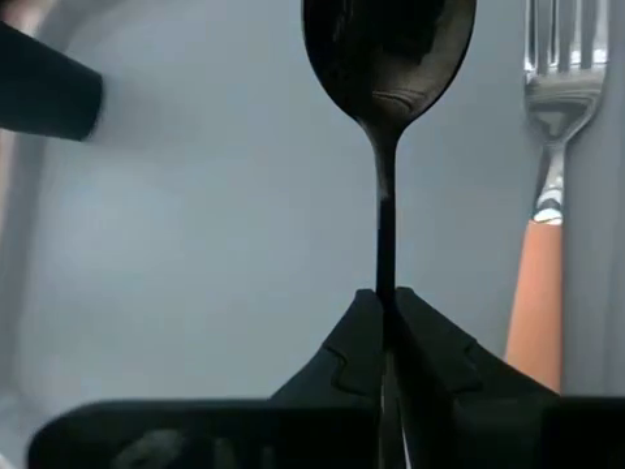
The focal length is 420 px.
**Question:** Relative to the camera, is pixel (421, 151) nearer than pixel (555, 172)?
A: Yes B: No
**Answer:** B

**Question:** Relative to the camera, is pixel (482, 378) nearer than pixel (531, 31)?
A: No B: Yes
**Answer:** B

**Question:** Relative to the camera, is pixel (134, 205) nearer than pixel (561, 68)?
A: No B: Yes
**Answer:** A

